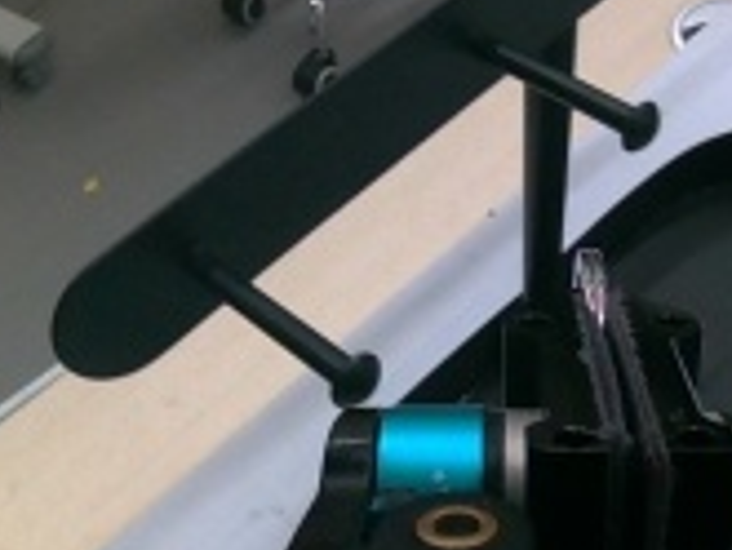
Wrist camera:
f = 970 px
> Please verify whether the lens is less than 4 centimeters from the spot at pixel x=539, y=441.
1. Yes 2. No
2. No
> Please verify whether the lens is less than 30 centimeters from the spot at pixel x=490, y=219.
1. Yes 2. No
2. No
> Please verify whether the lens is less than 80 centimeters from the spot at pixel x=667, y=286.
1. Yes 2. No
1. Yes
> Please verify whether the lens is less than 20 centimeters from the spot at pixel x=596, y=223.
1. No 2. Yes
1. No
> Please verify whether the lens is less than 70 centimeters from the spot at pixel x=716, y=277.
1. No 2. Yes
2. Yes
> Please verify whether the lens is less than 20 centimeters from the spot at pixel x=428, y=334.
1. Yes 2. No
2. No
